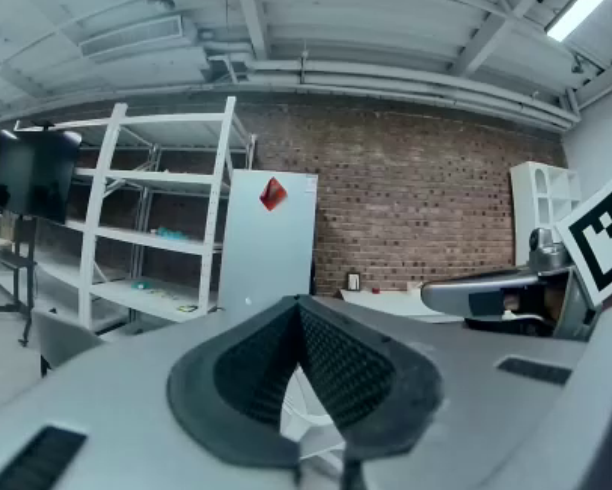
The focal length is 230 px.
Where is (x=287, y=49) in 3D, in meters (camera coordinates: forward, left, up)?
(1.590, 0.158, 1.783)

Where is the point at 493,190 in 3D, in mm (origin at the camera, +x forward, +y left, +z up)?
(1868, -1860, 433)

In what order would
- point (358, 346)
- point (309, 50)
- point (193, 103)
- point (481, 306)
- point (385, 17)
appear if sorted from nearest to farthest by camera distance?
point (358, 346) < point (481, 306) < point (385, 17) < point (309, 50) < point (193, 103)

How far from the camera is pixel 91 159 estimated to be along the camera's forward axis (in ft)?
5.941

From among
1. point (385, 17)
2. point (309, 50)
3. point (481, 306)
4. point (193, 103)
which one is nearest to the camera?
point (481, 306)

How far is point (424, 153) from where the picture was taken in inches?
72.91

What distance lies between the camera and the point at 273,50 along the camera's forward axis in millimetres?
1611

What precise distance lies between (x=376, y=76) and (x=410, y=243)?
4.778 feet

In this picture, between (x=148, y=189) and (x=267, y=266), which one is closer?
(x=267, y=266)

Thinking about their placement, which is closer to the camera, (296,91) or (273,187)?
(273,187)

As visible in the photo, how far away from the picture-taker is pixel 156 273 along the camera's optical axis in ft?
6.109

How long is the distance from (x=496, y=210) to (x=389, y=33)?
192.8 cm

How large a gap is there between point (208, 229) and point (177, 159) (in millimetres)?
1112

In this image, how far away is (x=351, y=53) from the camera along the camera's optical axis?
158.8cm

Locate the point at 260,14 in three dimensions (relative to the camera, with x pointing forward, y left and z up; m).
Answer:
(1.108, 0.329, 1.672)

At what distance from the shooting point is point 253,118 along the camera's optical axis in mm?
1839

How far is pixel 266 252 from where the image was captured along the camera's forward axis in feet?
4.195

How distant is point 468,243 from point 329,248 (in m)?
1.287

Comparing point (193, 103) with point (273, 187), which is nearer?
point (273, 187)

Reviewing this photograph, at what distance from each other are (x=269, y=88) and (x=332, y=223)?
141.8 cm

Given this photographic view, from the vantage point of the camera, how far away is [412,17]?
3.679 feet

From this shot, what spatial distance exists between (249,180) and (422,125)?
5.684 feet

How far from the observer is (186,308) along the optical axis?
1.343 meters
